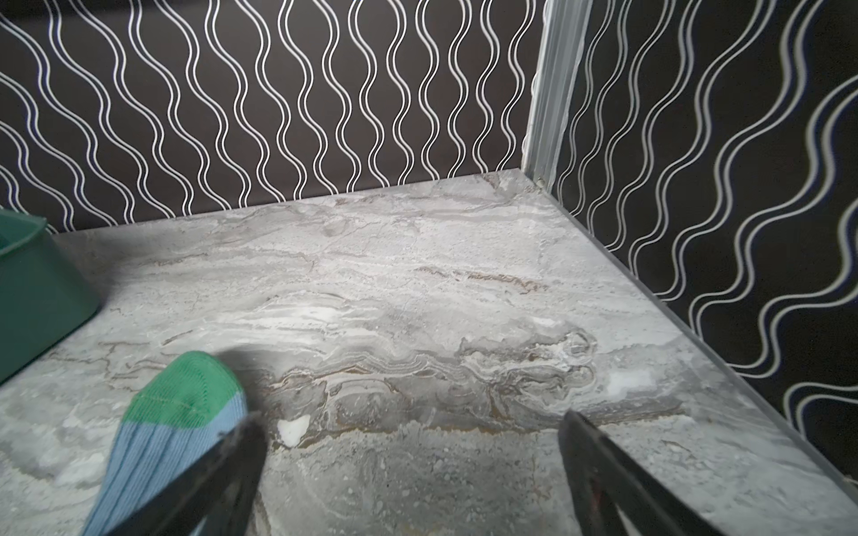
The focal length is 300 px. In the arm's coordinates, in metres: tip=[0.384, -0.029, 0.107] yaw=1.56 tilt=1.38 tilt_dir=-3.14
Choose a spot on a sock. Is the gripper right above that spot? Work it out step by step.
Sock: at (189, 406)
Going straight down, the gripper lands at: (423, 526)
Error right in the image ≈ -0.150 m
Error up in the image ≈ 0.057 m
Image right, in the arm's axes = (cos(yaw), sin(yaw)) = (cos(1.56), sin(1.56)) = (0.011, 1.000)
Image up, in the arm's axes = (-sin(yaw), cos(yaw)) = (-1.000, 0.011)
Move = error right × image right + error up × image up = -0.150 × (0.011, 1.000) + 0.057 × (-1.000, 0.011) = (-0.059, -0.149) m
New position = tip + move = (0.384, -0.029) + (-0.059, -0.149) = (0.325, -0.178) m
Length of the move = √((-0.059)² + (-0.149)²) = 0.160 m
Lined up (within 0.02 m)? 0.160 ≥ 0.02, so no
